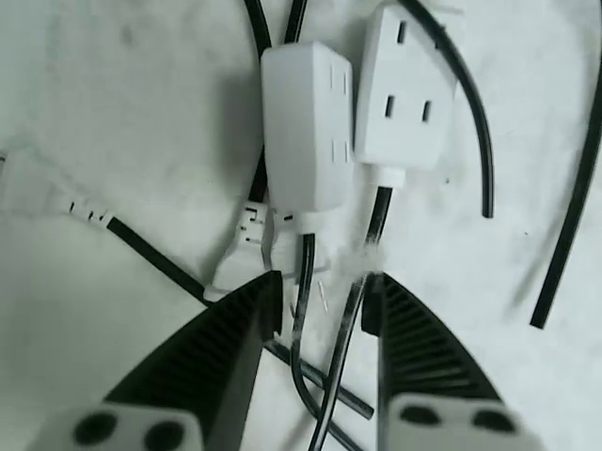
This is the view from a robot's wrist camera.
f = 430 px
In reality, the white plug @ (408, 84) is 3.0 cm wide.
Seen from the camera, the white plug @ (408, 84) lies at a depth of 13.5 cm.
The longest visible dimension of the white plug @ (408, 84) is 5.3 cm.
